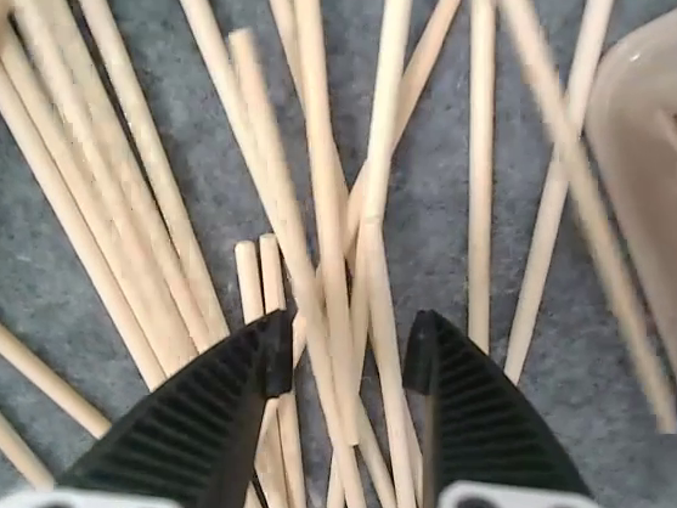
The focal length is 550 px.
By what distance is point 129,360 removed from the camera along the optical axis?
0.158 metres

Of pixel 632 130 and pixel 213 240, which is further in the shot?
pixel 213 240

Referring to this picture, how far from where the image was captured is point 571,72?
13.3 centimetres

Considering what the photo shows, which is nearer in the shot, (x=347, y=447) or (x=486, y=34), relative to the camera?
(x=486, y=34)

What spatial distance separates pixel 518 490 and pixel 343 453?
9.0 centimetres

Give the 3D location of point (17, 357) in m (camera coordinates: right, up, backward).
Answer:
(-0.089, -0.029, -0.153)

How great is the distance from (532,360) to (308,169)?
8.7 centimetres

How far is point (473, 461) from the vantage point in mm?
86

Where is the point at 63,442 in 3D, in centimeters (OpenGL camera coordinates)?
(-8.3, -5.7, -16.8)

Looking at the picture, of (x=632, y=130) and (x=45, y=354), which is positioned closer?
(x=632, y=130)

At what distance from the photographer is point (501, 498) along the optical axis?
3.07 inches

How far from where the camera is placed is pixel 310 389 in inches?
6.46

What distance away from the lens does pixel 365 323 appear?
6.08 inches

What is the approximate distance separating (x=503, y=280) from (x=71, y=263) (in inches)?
4.64

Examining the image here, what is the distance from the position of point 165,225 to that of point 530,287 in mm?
100

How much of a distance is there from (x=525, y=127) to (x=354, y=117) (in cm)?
4.4

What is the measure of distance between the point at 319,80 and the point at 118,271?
0.236 ft

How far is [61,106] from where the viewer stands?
0.430 ft

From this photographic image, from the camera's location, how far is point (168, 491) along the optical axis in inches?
3.16

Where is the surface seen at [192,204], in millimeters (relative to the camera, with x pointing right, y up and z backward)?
(-38, 13, -143)

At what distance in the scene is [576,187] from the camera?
0.142m
